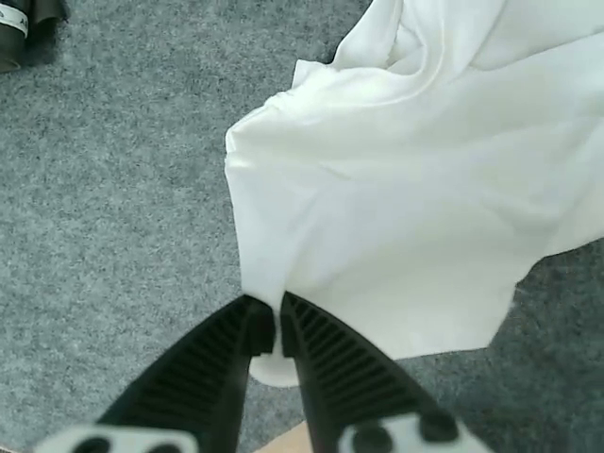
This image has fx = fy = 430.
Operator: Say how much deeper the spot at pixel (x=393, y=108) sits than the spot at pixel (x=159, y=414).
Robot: 10 centimeters.
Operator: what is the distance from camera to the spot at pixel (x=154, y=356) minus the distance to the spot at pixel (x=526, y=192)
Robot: 7 centimeters.
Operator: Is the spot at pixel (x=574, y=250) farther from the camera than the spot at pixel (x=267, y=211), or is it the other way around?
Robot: The spot at pixel (x=574, y=250).
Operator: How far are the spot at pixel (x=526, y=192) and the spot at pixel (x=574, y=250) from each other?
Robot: 7 centimeters.
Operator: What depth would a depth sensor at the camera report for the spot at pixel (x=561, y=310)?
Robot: 24 centimeters.
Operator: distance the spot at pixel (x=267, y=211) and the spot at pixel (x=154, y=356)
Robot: 14 centimeters.
